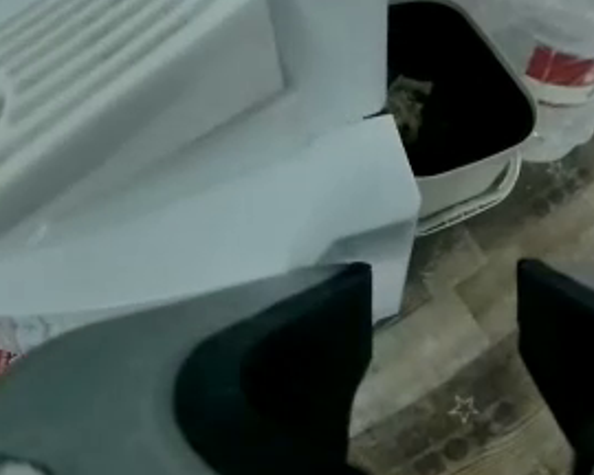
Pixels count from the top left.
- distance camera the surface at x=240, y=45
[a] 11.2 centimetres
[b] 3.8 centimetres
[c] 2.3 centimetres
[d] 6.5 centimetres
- d
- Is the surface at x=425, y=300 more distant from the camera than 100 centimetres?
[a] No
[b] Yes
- a
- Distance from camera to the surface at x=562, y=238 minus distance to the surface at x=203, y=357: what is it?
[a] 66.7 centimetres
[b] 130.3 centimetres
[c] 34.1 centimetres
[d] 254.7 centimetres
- c
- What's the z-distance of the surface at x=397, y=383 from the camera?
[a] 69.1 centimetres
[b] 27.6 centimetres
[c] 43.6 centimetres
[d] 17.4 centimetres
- c
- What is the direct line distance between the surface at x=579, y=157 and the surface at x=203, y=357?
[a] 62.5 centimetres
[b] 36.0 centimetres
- a
